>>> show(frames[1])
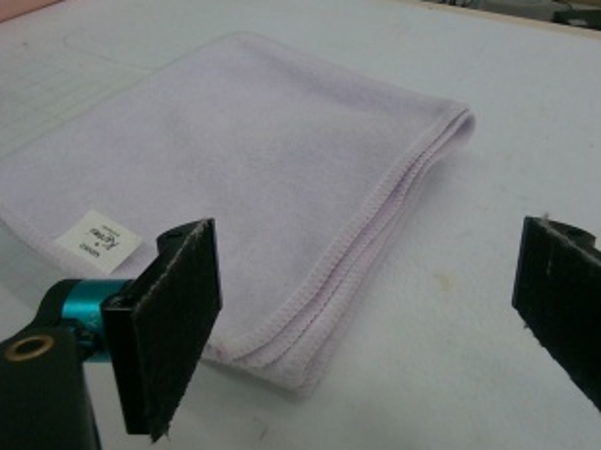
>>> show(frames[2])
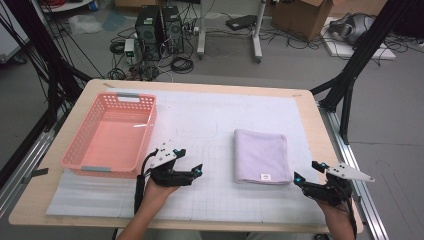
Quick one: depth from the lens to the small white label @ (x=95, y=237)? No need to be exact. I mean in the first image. 16 cm.
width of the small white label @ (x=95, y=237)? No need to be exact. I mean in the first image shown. Somewhere near 2 cm.
